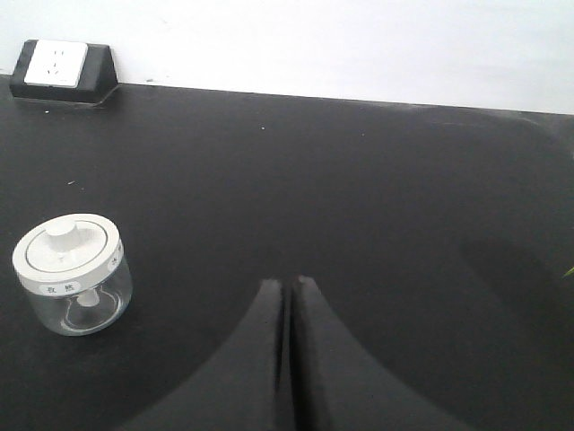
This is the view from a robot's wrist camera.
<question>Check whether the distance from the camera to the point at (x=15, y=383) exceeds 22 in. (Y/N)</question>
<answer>N.</answer>
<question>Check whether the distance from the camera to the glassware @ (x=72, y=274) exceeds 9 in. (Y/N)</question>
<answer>Y.</answer>
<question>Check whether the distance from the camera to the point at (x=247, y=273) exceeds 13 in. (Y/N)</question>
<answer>Y.</answer>
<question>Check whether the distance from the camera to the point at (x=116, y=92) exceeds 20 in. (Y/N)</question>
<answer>Y.</answer>
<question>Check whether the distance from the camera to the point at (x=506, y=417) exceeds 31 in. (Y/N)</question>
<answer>N.</answer>
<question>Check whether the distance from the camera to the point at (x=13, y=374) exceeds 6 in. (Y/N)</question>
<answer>Y.</answer>
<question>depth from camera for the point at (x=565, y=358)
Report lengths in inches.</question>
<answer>~15.2 in.</answer>
